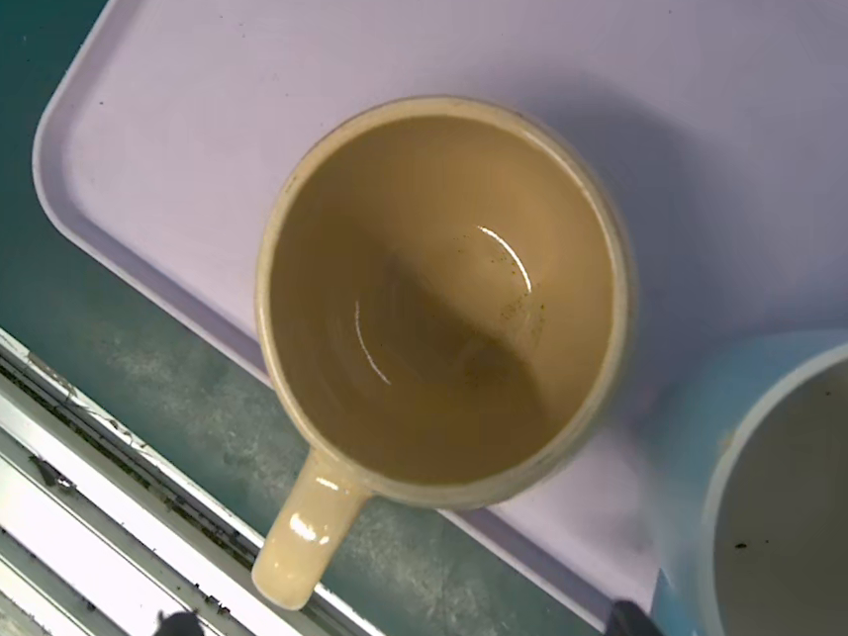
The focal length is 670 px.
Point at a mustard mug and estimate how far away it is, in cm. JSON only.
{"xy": [441, 304], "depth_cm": 22.8}
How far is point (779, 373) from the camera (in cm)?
13.3
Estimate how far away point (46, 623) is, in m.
0.252
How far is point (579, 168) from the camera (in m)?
0.147
